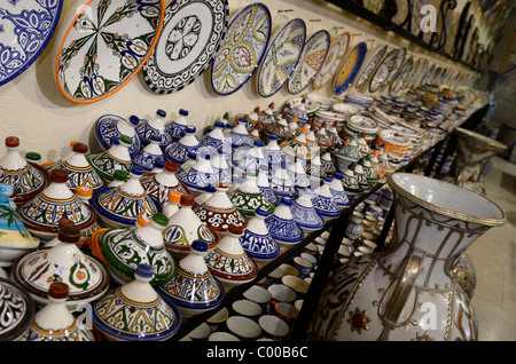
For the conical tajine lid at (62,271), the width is 0.16 m.
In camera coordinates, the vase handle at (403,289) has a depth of 1.61 m.
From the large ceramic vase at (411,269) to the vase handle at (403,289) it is 0.05 m.
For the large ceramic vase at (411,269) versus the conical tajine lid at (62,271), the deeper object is the large ceramic vase.
